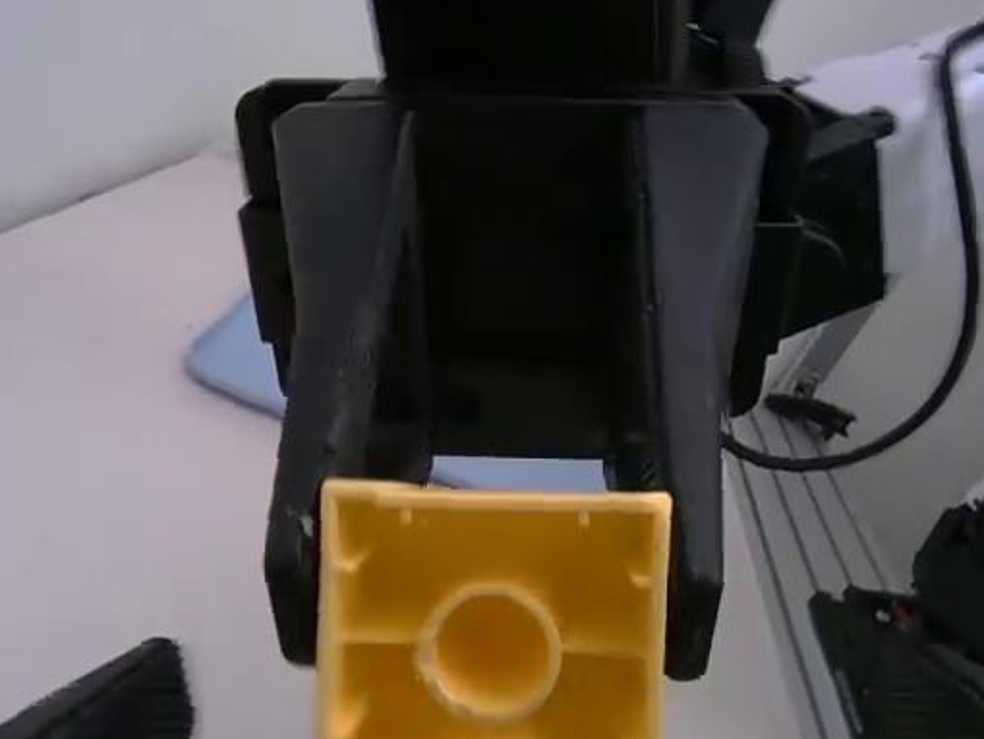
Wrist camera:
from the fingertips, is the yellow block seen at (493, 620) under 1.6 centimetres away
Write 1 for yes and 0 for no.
0
